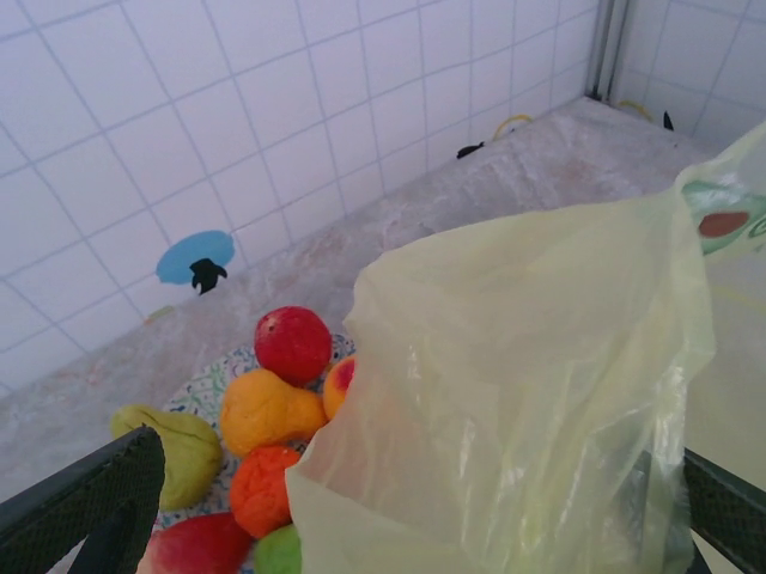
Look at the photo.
**Determine whether the fruits at (266, 409) must move left or right to become horizontally centred in the image.**
Right.

**Quick check: is the gripper on the right side of the patterned plate at (206, 385)?**
Yes.

